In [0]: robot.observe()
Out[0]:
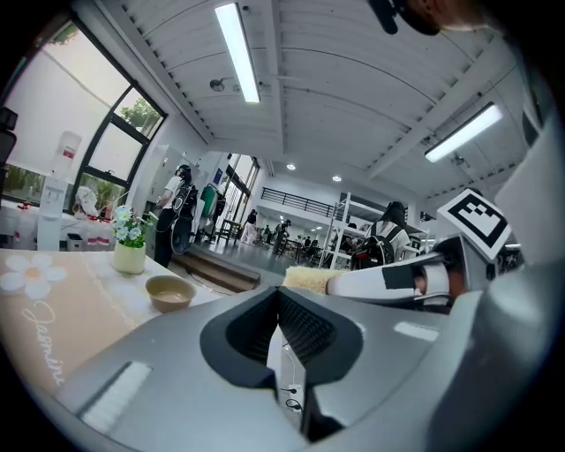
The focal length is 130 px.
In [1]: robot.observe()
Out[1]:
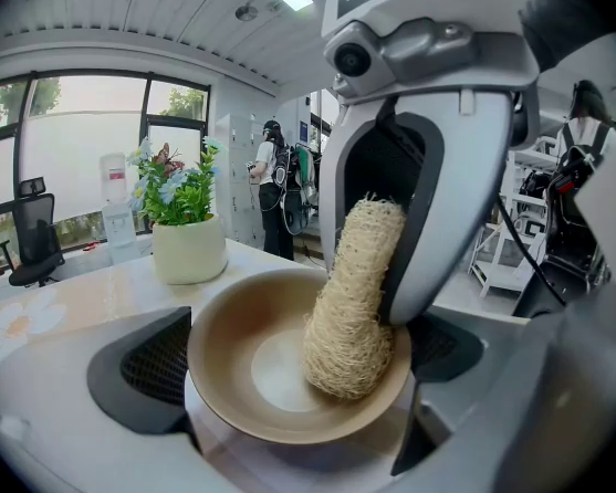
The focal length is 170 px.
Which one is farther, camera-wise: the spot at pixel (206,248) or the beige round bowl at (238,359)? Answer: spot at pixel (206,248)
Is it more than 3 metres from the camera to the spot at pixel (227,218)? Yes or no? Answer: no
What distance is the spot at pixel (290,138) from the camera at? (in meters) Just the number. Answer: 2.89
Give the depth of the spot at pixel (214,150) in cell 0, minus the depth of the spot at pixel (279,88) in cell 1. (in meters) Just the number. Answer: 0.63
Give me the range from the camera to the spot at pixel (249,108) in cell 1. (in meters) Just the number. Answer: 2.03
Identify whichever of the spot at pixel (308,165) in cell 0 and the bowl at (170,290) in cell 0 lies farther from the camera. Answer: spot at pixel (308,165) in cell 0
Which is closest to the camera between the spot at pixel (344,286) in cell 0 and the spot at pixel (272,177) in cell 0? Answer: spot at pixel (344,286) in cell 0
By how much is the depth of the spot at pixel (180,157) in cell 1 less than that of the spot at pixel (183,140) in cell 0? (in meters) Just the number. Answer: 0.33
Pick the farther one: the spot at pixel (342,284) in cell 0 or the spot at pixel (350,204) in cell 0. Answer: spot at pixel (350,204) in cell 0
